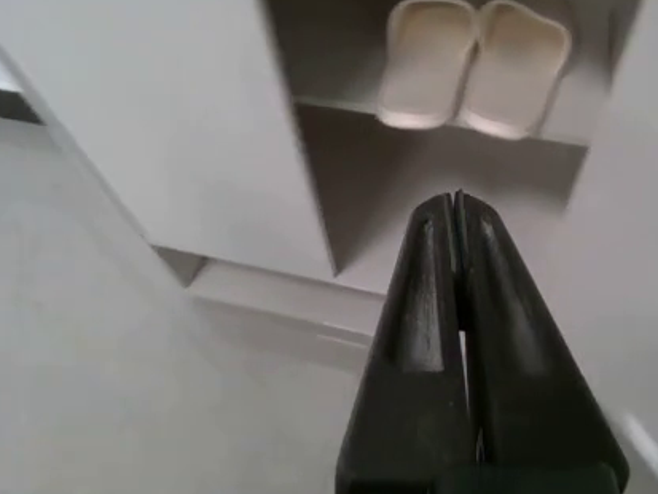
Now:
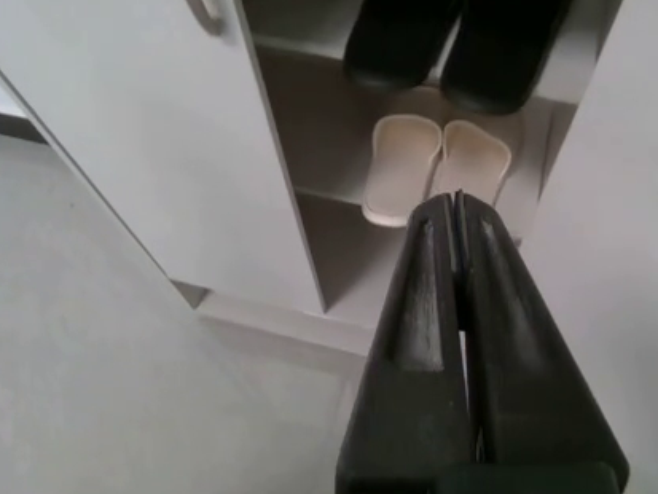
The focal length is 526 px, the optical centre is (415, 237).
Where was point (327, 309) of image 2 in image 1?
[338, 273]
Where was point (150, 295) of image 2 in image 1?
[138, 278]
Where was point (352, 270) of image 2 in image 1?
[371, 227]
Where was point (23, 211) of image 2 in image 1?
[5, 192]
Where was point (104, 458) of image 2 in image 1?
[73, 468]
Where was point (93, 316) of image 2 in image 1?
[72, 302]
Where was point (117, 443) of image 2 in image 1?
[89, 450]
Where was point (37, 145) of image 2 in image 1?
[26, 125]
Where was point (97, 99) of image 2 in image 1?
out of view
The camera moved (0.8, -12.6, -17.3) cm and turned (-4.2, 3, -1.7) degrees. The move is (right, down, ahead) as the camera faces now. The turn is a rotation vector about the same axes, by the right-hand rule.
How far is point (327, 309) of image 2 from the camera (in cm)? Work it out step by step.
Same point in image 1: (338, 273)
Lens distortion: small
Without the rotation = (338, 273) rotated by (4.2, -3, 1.7) degrees = (309, 232)
Parallax in y = 232 − 309 = -77 px
Pixels from centre = 232 − 237 = -5 px
Depth = (focal length × move down − pixels from centre × move ahead) / parallax = (526 × (-12.6) − (-5) × (-17.3)) / (-77) = (-6627.6 − 86.5) / (-77) = -6714.1 / (-77) = 87.2 cm
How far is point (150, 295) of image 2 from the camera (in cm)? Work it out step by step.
Same point in image 1: (138, 278)
Lens distortion: small
Without the rotation = (138, 278) rotated by (4.2, -3, 1.7) degrees = (102, 231)
Parallax in y = 231 − 295 = -64 px
Pixels from centre = 231 − 237 = -6 px
Depth = (focal length × move down − pixels from centre × move ahead) / parallax = (526 × (-12.6) − (-6) × (-17.3)) / (-64) = (-6627.6 − 103.8) / (-64) = -6731.4 / (-64) = 105.2 cm
